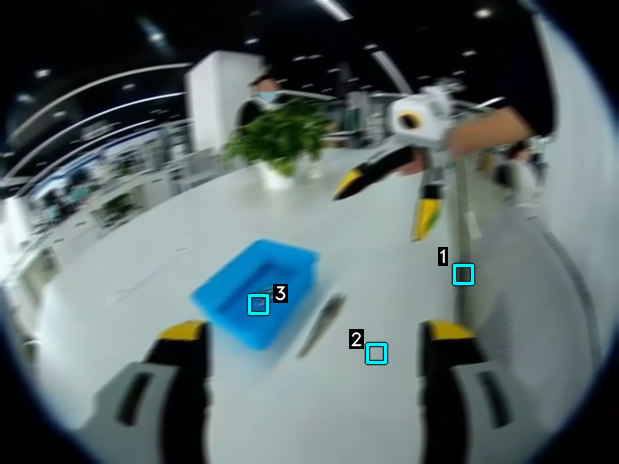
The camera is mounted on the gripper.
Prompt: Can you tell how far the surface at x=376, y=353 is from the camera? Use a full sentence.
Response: From the lens, the surface at x=376, y=353 is about 209 mm away.

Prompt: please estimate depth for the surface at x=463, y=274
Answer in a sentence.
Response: The camera's distance to the surface at x=463, y=274 comes out to 302 mm.

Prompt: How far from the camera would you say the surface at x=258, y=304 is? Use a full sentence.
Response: The z-distance from the camera to the surface at x=258, y=304 is 288 mm.

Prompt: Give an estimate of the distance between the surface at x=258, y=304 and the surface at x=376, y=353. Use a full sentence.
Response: The actual distance between the surface at x=258, y=304 and the surface at x=376, y=353 is close to 182 mm.

